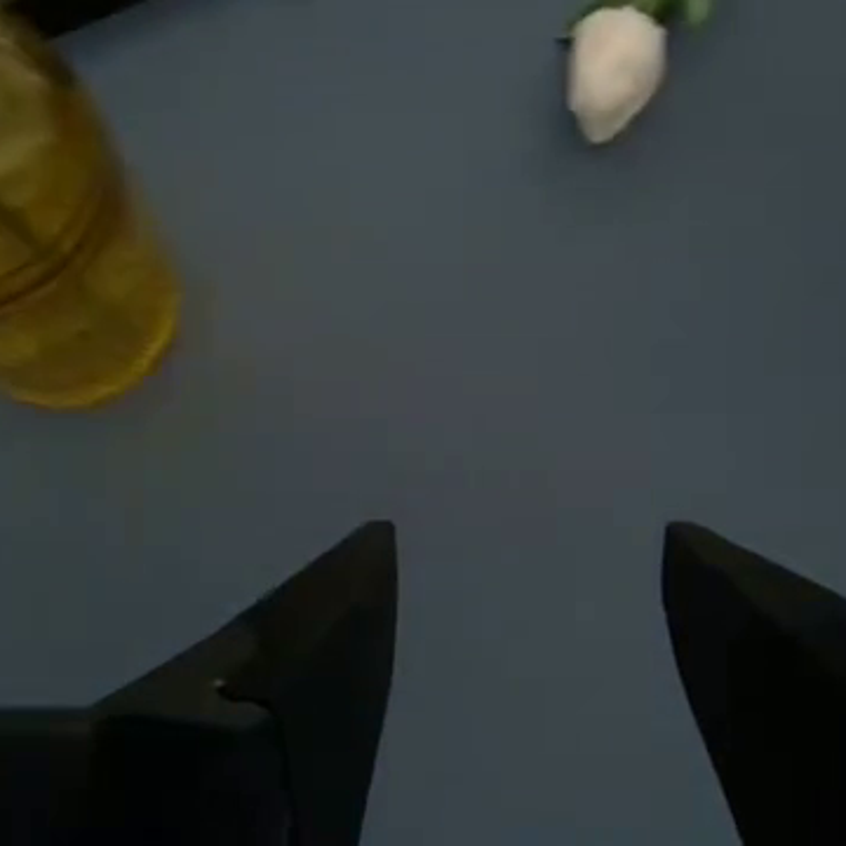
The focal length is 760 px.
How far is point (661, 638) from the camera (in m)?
0.237
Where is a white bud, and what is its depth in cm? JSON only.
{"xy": [616, 62], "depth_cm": 24.8}
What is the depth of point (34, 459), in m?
0.219
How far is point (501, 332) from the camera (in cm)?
25.2
